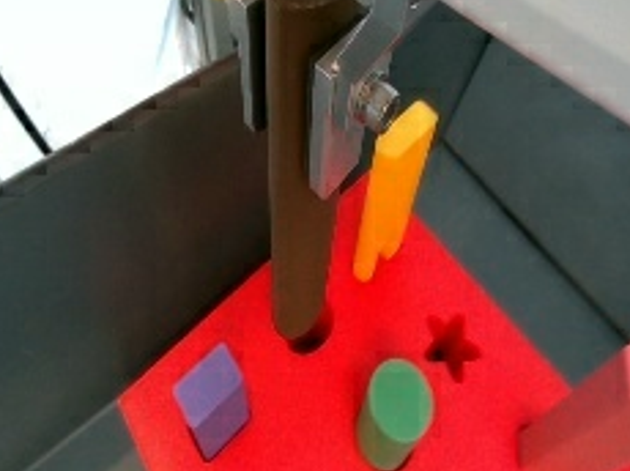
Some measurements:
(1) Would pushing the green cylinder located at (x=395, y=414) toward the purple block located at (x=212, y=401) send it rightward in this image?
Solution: no
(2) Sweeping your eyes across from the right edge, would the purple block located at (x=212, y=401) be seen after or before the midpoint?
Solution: after
